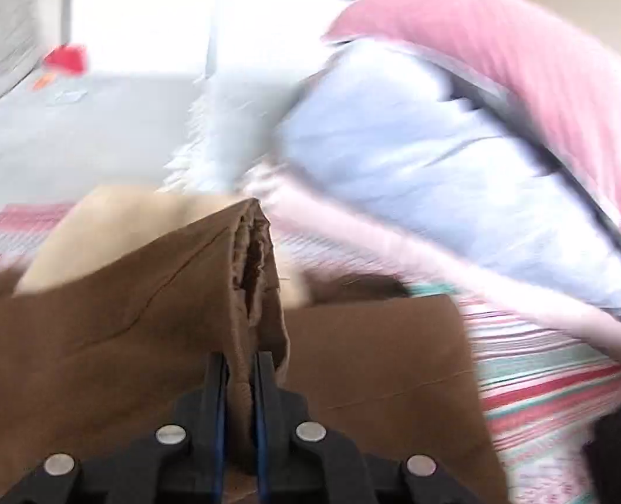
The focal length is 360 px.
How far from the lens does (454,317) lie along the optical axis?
1.175 feet

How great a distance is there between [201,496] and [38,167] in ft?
2.397

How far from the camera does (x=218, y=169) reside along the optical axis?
69.2cm

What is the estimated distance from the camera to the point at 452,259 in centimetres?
48.0

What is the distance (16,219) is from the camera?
1.293ft

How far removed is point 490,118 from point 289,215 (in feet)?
1.071

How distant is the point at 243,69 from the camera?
5.721 feet

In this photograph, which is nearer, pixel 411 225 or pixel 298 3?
pixel 411 225

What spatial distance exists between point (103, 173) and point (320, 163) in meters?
0.416

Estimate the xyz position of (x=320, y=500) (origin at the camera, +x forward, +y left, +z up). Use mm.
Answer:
(62, -4, -51)

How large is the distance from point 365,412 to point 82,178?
1.963 feet

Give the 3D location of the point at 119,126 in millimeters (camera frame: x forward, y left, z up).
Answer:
(786, 467, 330)

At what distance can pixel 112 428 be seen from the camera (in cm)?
16.0

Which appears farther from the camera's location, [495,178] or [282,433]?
[495,178]

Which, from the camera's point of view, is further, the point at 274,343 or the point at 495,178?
the point at 495,178

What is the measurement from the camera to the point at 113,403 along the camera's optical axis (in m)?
0.171

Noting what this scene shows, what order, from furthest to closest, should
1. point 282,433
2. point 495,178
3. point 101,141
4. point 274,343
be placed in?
point 101,141 > point 495,178 > point 274,343 > point 282,433

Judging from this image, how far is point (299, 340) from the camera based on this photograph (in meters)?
0.292

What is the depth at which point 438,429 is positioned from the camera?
25.9cm

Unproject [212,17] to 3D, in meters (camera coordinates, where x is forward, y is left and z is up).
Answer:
(1.552, 0.441, 1.237)

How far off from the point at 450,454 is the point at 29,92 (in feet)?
4.606

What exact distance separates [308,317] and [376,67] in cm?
33.9

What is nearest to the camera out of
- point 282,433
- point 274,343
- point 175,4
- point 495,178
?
point 282,433
